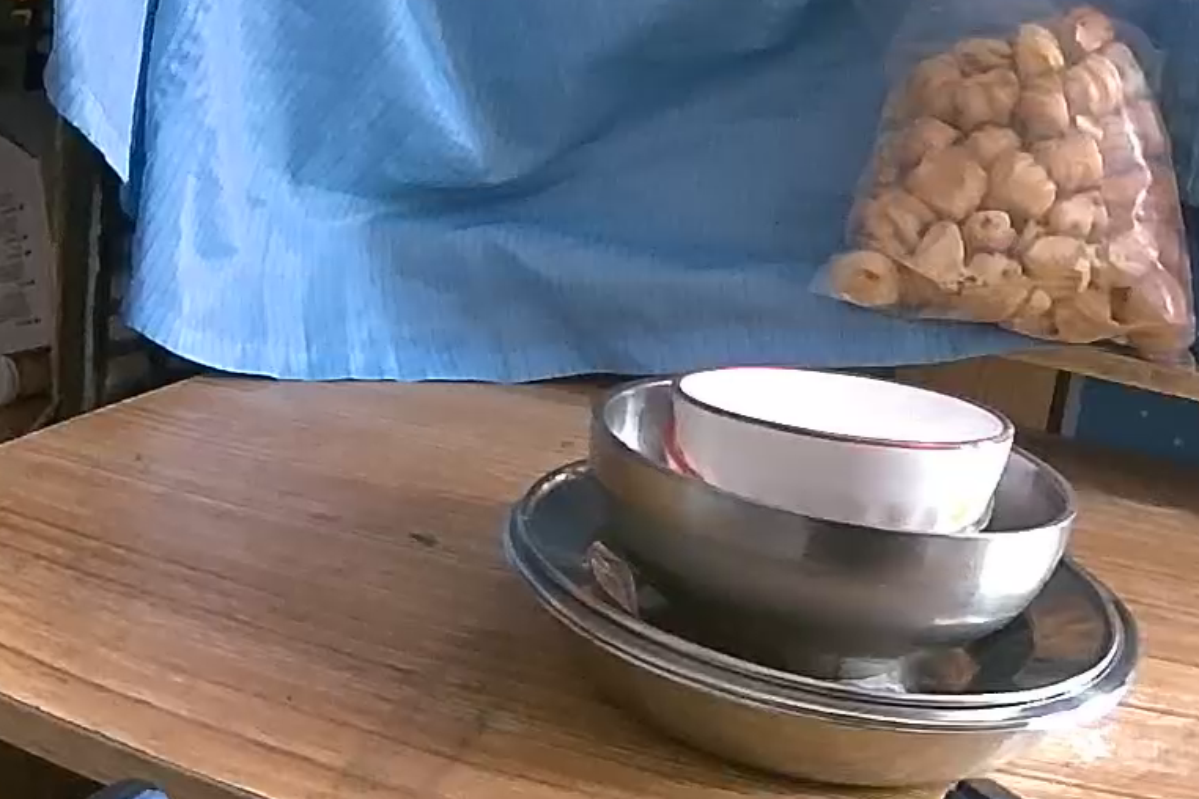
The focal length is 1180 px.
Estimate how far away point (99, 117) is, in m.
0.419
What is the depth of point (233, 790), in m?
0.232
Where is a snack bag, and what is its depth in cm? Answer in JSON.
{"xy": [1018, 200], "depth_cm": 46.4}
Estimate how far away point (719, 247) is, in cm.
58.0
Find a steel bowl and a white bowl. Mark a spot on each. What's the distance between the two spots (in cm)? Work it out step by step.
Steel bowl: at (792, 590), depth: about 26.0 cm
White bowl: at (844, 449), depth: about 26.9 cm
Offset across the image: about 3.5 cm
Depth offset = 26.9 - 26.0 = 0.9 cm
Straight-line distance = sqrt(offset across the image^2 + depth offset^2) = sqrt(3.5^2 + 0.9^2) = 3.6 cm
